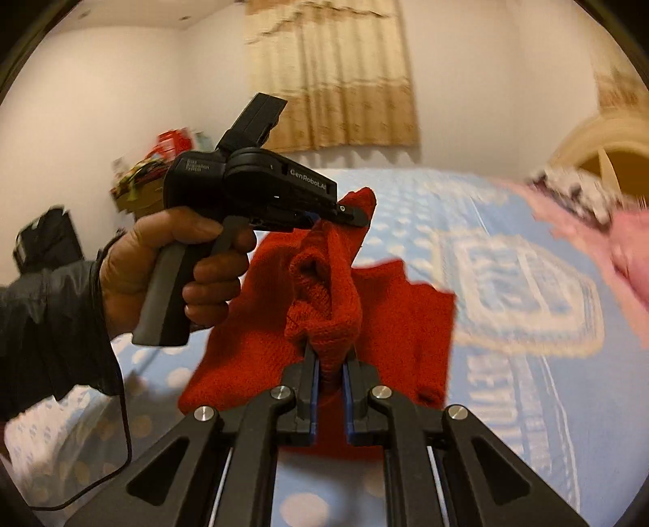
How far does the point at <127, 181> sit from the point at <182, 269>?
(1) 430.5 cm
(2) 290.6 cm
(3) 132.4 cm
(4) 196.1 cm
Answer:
4
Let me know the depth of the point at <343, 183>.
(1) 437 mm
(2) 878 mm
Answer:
2
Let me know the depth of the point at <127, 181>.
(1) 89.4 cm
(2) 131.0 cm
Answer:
2
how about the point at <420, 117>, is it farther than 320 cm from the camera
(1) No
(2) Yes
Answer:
1
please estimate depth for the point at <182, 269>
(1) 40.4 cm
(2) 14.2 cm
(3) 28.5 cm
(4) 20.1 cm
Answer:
2
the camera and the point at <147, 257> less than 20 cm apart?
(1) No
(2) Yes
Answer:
2
